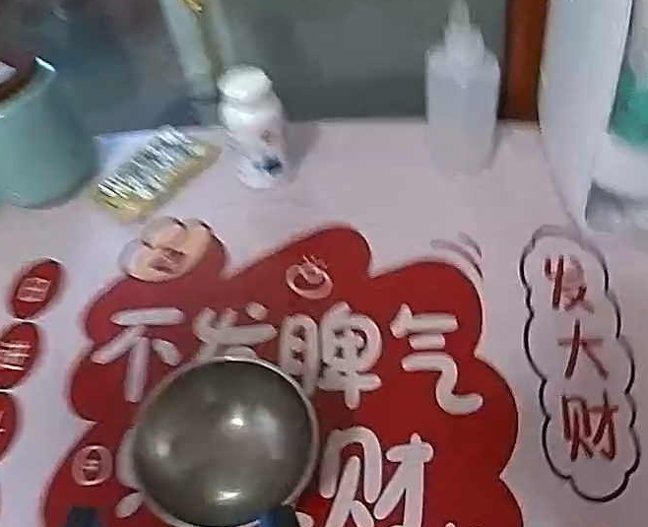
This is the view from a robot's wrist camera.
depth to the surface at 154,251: 49.9 cm
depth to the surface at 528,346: 42.1 cm
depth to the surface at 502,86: 57.7 cm
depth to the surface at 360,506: 35.5 cm
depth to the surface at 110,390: 41.6 cm
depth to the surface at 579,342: 42.0 cm
